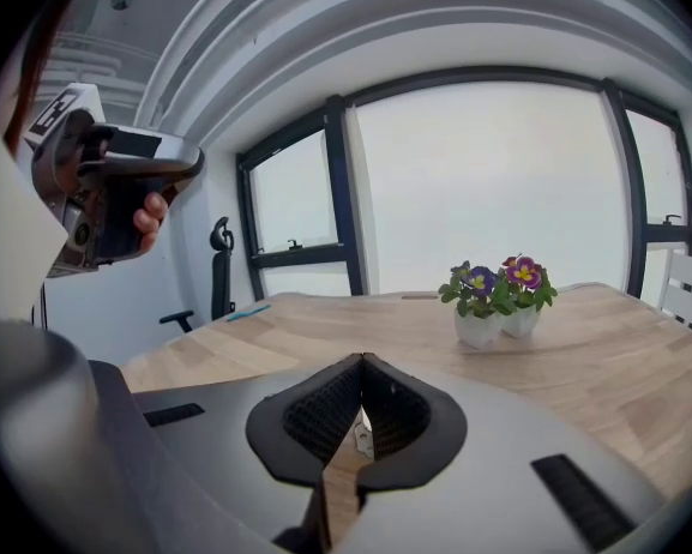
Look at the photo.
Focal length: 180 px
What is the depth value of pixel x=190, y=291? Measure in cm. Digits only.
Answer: 153
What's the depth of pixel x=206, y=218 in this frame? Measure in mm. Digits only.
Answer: 1123
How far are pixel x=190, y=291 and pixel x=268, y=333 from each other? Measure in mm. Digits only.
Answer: 1712
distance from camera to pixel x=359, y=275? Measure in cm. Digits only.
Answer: 96
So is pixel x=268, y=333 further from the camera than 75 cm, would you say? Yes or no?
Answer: no
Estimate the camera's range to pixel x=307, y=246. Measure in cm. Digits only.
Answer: 119
